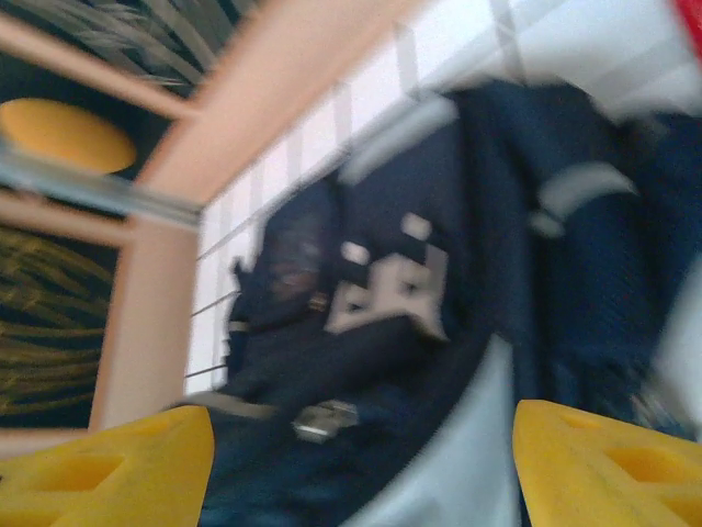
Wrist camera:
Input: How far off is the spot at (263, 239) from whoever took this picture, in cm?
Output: around 46.2 cm
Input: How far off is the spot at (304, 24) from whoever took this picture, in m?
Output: around 0.487 m
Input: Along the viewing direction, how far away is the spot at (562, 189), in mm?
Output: around 219 mm
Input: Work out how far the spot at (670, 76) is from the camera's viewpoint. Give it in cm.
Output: around 24.5 cm
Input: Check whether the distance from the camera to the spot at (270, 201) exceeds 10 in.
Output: yes
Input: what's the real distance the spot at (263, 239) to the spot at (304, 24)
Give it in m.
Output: around 0.249 m
